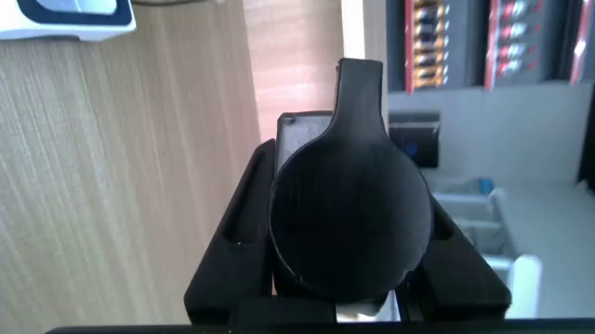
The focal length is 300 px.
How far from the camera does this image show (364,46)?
0.321 metres

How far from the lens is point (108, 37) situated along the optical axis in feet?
1.051

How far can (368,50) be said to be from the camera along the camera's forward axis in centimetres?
34.1
